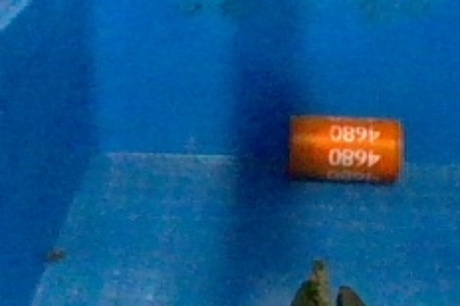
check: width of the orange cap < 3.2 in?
yep
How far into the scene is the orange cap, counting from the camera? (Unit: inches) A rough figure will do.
Roughly 22 in from the viewpoint.
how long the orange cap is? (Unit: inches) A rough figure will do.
Maybe 3 in.
